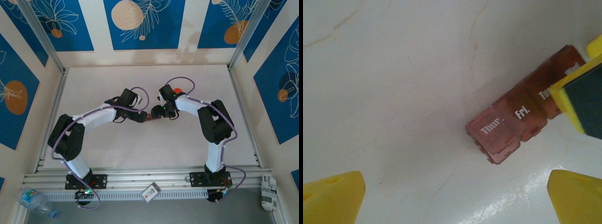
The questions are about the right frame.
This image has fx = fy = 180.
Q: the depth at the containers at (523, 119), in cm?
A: Around 14.4 cm.
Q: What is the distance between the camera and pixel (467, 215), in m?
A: That's 0.155 m.
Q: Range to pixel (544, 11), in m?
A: Approximately 0.173 m.
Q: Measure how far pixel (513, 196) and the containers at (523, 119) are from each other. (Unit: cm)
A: approx 7.0 cm
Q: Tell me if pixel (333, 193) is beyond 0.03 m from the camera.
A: yes
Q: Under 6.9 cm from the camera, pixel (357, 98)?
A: no
